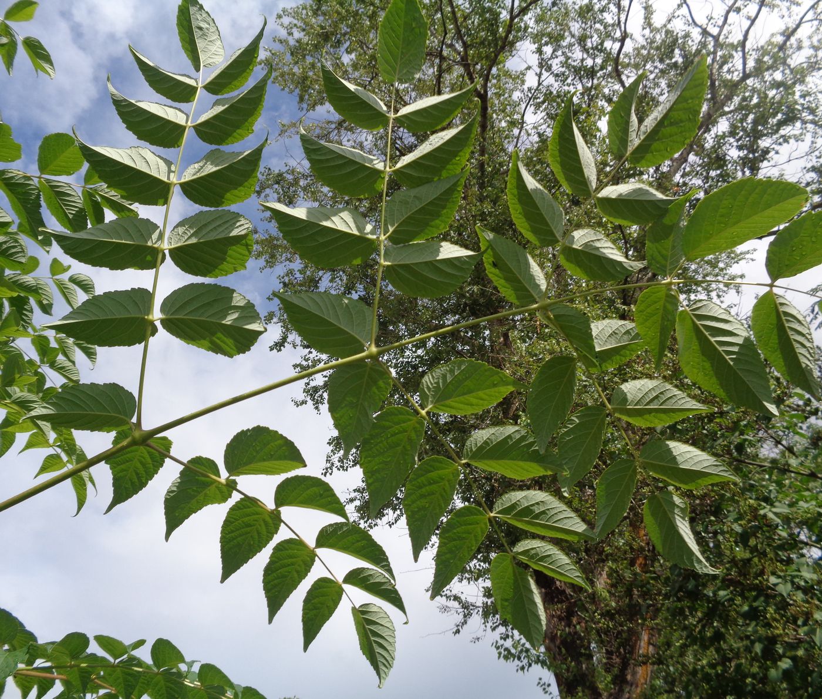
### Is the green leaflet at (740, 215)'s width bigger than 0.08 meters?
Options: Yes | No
No

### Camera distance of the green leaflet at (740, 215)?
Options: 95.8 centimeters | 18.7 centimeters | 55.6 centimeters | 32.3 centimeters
55.6 centimeters

